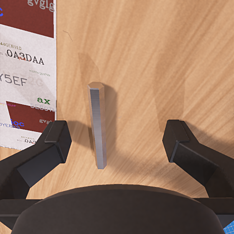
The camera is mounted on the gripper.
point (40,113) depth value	0.104 metres
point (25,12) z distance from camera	0.067 metres
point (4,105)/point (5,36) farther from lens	point (4,105)
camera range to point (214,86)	0.087 metres
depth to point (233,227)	0.329 metres
